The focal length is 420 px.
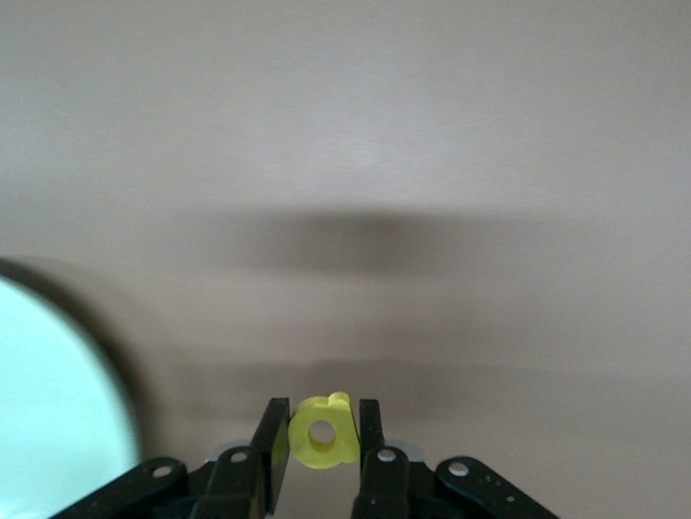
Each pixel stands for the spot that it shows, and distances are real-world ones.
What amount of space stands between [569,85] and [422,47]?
0.227ft

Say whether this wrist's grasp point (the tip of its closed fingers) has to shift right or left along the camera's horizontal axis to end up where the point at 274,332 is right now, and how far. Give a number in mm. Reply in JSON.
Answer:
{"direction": "left", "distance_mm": 28}

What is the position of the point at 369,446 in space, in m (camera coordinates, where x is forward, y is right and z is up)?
(0.124, 0.006, -0.054)

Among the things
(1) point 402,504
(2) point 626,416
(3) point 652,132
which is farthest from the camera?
(2) point 626,416

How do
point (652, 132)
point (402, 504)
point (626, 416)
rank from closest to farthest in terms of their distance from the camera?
point (402, 504)
point (652, 132)
point (626, 416)

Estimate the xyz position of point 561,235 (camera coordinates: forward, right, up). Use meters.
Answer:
(0.200, 0.102, 0.014)

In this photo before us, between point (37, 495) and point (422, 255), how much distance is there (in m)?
0.25

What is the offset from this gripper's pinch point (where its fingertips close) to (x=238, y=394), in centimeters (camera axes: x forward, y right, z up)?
(5.8, -4.9, -0.7)

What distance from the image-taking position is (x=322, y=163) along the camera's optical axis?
0.659 feet

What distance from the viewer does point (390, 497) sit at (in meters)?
0.09

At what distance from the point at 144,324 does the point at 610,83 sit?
255 mm

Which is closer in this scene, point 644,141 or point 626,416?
point 644,141

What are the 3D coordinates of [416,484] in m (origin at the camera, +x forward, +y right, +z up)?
(0.110, 0.018, -0.058)

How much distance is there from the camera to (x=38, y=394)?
22.2 cm

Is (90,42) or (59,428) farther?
(59,428)

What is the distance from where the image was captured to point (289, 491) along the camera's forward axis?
0.757ft

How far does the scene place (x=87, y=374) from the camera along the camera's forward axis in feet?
0.71

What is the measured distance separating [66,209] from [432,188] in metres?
0.18

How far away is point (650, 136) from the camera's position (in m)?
0.19

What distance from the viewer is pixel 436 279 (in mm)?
207

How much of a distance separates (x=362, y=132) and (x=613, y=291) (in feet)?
0.47

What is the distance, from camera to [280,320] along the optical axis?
0.704 ft

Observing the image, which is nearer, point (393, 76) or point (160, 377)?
point (393, 76)

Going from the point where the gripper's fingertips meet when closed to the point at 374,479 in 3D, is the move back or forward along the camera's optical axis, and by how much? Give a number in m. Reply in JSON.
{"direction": "back", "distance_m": 0.061}

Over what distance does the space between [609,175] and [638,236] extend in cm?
3.3

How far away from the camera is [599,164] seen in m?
0.19

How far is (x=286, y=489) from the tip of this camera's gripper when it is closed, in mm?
94
